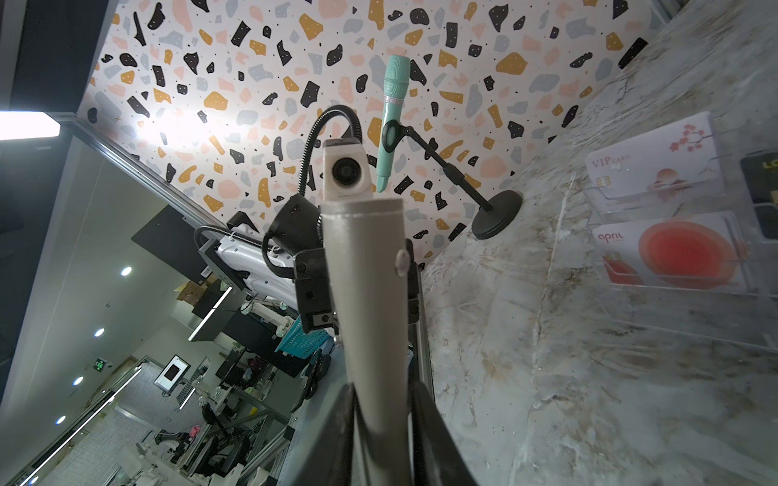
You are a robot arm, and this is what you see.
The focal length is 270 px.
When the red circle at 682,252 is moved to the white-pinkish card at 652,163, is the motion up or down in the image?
up
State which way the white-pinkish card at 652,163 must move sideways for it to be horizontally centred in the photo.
left
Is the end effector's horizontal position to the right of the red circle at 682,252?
No
